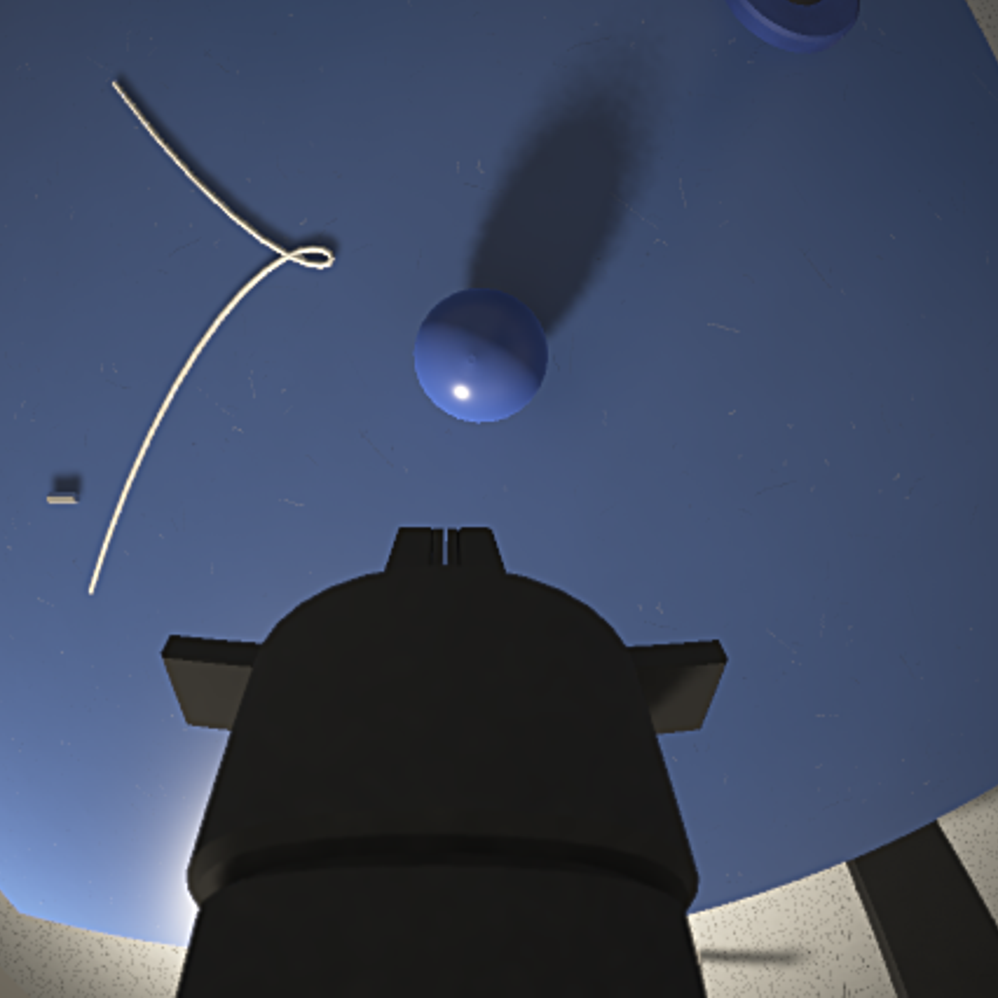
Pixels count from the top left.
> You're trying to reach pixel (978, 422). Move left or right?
Right.
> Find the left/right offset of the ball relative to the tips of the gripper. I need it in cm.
Right 1.6cm.
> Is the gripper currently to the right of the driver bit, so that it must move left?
Yes.
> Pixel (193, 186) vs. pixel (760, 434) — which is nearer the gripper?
Pixel (760, 434).
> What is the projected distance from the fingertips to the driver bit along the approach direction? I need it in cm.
24.7cm.
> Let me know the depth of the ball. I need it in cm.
28.6cm.
